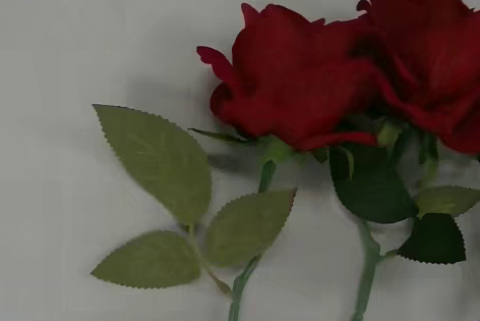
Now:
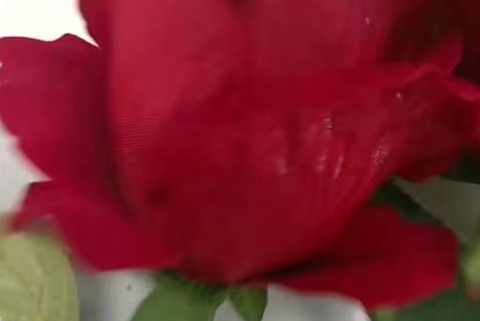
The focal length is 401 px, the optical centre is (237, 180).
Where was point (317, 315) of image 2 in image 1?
[314, 197]
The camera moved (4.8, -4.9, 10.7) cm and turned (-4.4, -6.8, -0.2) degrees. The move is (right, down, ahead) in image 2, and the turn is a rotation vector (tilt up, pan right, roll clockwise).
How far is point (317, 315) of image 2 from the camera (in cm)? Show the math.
Match in image 1: (314, 197)
Lens distortion: small
Without the rotation = (314, 197) rotated by (4.4, 6.8, 0.2) degrees = (365, 167)
Shift in y = 167 - 315 = -148 px
Pixels from centre = 167 - 180 = -13 px
Depth = (focal length * move down - pixels from centre * move ahead) / shift = (401 * (-4.9) - (-13) * 10.7) / (-148) = (-1964.9 - (-139.1)) / (-148) = -1825.8 / (-148) = 12.3 cm
